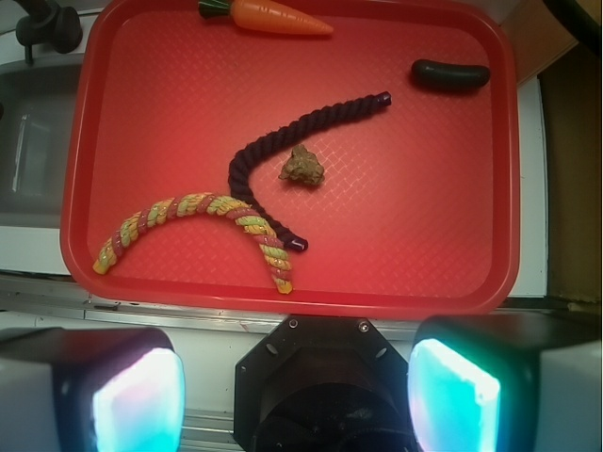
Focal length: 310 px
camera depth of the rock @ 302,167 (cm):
25.3
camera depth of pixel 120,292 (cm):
27.1
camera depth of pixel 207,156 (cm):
28.7
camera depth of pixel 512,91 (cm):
26.4
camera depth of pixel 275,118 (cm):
28.7
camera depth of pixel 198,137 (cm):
28.8
